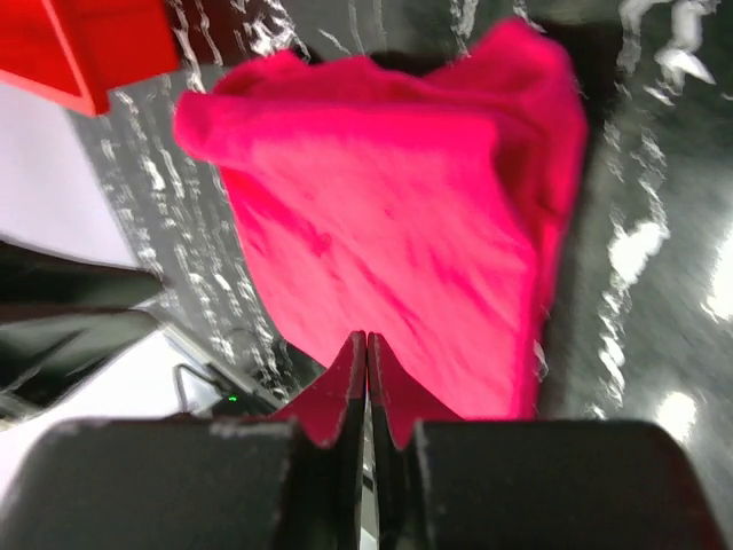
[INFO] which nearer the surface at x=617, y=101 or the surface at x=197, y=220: The surface at x=617, y=101
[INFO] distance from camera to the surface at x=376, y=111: 6.9 inches
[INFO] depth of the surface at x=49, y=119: 24.9 inches
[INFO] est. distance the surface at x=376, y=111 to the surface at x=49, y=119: 26.3 inches
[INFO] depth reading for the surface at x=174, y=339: 32.7 inches
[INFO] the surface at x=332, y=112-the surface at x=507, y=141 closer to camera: The surface at x=507, y=141
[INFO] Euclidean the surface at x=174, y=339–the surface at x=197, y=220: 17.0 inches
